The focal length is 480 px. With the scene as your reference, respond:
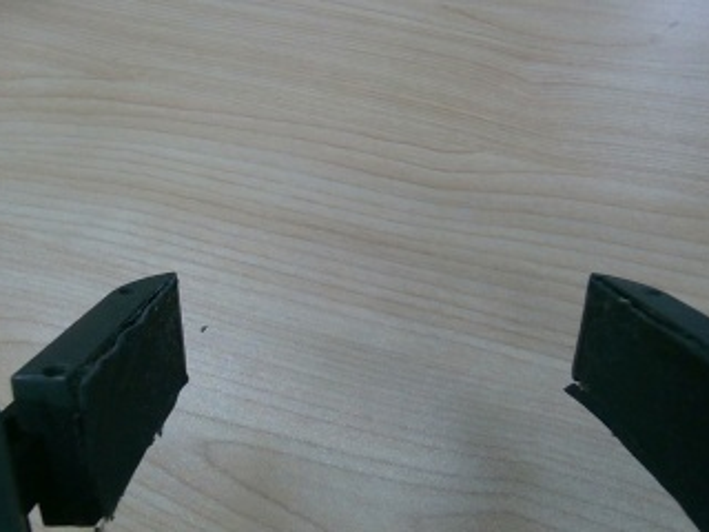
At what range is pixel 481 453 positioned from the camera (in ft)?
0.410

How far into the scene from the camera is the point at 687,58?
0.687ft

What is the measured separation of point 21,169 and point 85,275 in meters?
0.065

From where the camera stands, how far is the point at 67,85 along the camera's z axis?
0.211 meters

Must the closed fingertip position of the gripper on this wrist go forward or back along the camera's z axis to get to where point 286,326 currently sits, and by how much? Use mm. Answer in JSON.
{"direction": "forward", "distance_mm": 32}

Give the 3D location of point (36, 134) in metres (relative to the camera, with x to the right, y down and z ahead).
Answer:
(-0.132, -0.055, 0.194)

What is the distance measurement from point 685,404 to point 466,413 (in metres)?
0.065

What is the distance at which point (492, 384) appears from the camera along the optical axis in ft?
0.441

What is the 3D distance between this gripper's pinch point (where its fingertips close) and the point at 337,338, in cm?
3.5

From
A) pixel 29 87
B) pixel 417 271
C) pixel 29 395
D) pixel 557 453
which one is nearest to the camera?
pixel 29 395

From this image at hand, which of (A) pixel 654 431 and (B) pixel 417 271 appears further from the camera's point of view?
(B) pixel 417 271

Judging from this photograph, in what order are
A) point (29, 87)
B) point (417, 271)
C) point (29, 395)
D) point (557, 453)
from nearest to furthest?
point (29, 395) < point (557, 453) < point (417, 271) < point (29, 87)

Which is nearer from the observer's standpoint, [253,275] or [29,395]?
[29,395]

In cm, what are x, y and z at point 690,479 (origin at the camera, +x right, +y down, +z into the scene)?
(4.9, 3.1, 7.1)

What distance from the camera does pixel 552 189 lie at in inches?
6.77

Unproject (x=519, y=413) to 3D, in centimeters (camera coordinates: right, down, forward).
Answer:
(4.4, 3.9, 13.0)

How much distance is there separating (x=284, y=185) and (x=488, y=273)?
7.8 cm

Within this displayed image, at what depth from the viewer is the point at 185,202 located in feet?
0.565

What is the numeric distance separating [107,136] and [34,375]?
0.160m

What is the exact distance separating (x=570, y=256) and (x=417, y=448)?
0.261ft

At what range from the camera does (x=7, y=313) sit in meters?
0.149

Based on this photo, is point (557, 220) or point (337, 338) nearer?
point (337, 338)

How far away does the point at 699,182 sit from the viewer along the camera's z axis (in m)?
0.172

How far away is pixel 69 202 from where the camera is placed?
17.3 centimetres

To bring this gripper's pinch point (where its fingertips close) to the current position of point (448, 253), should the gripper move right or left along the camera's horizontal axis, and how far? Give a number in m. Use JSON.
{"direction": "right", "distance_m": 0.026}

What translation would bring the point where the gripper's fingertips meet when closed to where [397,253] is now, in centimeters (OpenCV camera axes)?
(1.0, -1.0, 4.6)

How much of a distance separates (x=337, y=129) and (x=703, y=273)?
0.134 m
